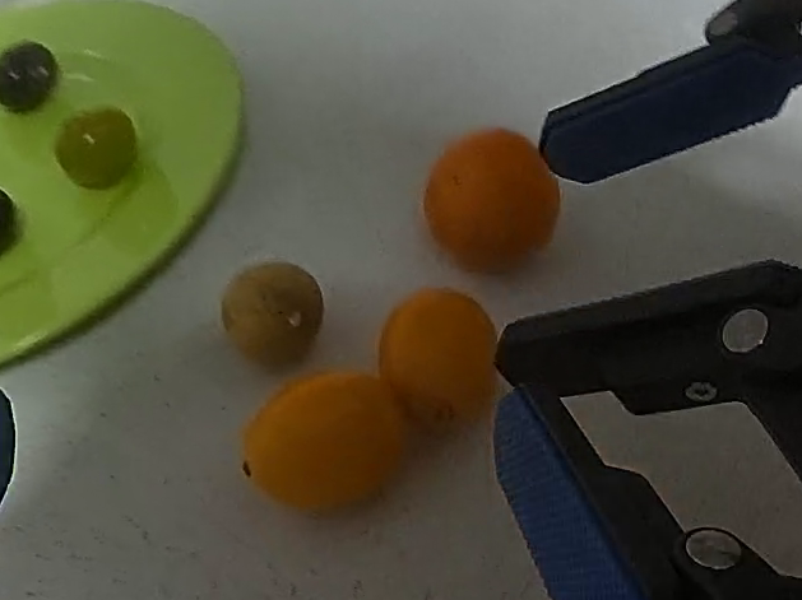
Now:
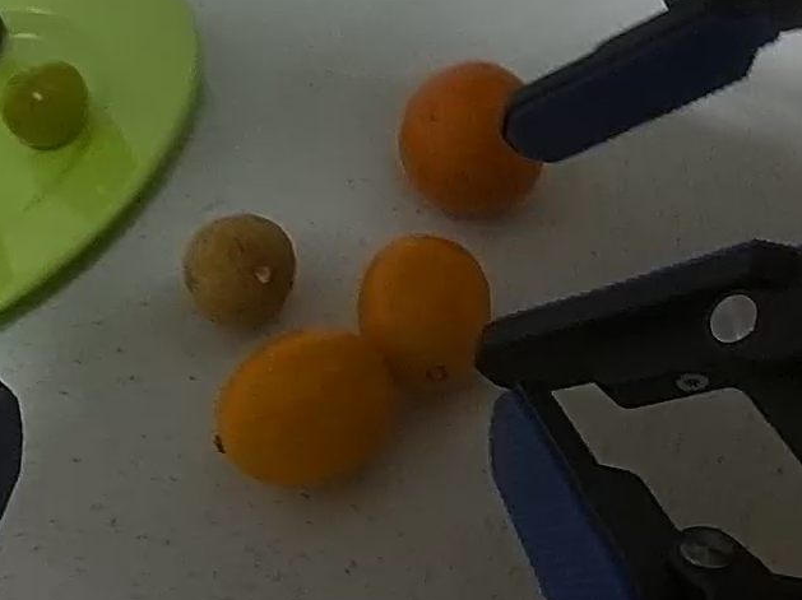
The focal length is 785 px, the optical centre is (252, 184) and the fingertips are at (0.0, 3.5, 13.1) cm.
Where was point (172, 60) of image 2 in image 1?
[216, 110]
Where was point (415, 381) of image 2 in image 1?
[425, 420]
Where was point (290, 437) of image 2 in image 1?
[310, 464]
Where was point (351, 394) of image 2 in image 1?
[366, 428]
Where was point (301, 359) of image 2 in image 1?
[323, 395]
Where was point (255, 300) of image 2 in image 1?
[285, 340]
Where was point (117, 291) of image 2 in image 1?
[159, 326]
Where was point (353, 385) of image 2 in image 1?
[369, 420]
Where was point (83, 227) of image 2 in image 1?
[128, 265]
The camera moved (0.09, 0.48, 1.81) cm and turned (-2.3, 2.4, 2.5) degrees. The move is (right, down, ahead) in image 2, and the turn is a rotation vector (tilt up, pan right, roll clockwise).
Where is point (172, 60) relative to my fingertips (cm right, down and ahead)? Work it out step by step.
Same point in image 1: (216, 110)
Lens distortion: too large to triangulate
Estimated depth: about 26.0 cm
Right of the camera = (x - centre x) * depth / focal length = (172 - 252) * 26.0 / 785 = -2.6 cm
Down from the camera = (y - centre y) * depth / focal length = (60 - 184) * 26.0 / 785 = -4.1 cm
Offset = (right, down, depth) - fingertips = (-2.6, -4.1, 26.0) - (0.0, 3.5, 13.1) = (-2.6, -7.6, 12.9) cm
Is that point where the fingertips would close? no
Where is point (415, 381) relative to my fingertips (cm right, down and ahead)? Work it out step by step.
Same point in image 1: (425, 420)
Lens distortion: too large to triangulate
Estimated depth: about 16.3 cm
Right of the camera: about 3.5 cm
Down from the camera: about 4.2 cm
Offset = (right, down, depth) - fingertips = (3.5, 4.2, 16.3) - (0.0, 3.5, 13.1) = (3.5, 0.7, 3.2) cm
Is that point where the fingertips would close? no
